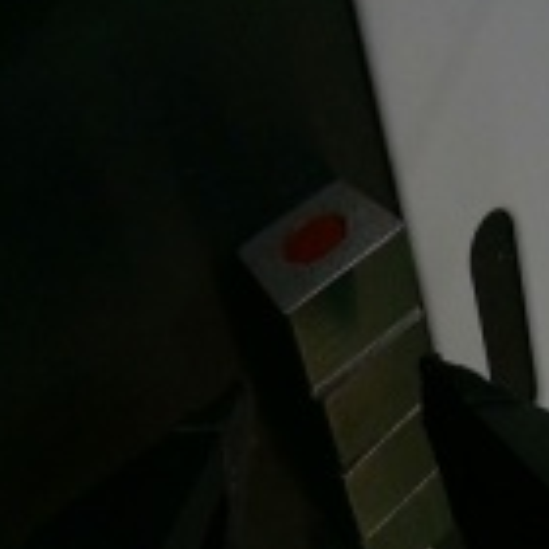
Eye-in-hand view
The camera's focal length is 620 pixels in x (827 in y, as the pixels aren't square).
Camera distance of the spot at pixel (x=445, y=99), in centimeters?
19.3 centimeters
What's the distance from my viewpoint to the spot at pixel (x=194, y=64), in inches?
6.6 inches
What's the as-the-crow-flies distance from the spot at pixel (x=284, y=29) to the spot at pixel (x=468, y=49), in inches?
2.4 inches
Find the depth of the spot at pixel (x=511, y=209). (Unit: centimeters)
21.4 centimeters
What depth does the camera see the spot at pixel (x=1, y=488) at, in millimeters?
182 millimeters
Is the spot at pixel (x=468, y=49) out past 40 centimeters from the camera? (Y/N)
N
